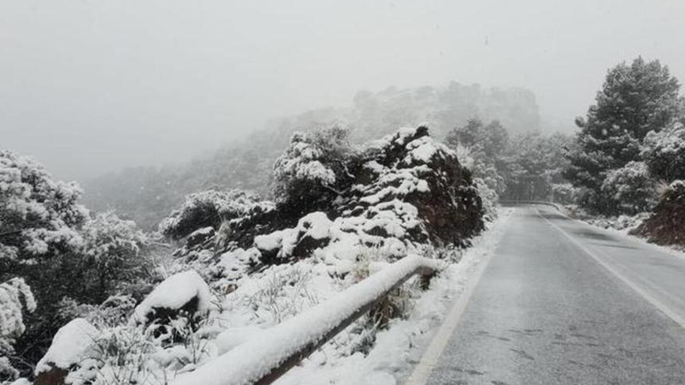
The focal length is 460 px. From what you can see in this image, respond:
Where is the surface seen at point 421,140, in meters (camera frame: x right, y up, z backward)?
(2.50, 1.63, -14.54)

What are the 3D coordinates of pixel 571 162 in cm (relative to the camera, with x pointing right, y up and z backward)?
(1846, 245, -3709)

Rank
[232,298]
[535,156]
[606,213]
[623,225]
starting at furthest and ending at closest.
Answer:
[535,156] → [606,213] → [623,225] → [232,298]

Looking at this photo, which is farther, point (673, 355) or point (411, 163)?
point (411, 163)

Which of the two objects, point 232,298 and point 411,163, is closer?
point 232,298

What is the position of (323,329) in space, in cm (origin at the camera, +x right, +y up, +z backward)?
(-14, -100, -337)

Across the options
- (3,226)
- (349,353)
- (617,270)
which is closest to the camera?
(349,353)

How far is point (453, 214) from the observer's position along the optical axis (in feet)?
45.7

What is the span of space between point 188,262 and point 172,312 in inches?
448

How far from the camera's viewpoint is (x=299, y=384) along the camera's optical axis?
3.69 m

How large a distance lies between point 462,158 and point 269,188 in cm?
914

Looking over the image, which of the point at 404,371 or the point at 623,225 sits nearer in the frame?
the point at 404,371

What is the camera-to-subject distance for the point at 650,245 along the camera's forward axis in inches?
625

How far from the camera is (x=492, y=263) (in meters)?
10.4

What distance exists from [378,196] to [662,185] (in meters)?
13.9

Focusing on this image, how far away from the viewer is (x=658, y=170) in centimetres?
2116

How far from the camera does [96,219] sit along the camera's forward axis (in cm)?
1393

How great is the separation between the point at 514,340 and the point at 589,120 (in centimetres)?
3559

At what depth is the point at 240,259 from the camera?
1205 centimetres

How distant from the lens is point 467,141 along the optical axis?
5985 cm

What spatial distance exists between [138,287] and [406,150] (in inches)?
353

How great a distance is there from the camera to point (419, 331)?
5.10m

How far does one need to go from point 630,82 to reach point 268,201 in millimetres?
29881
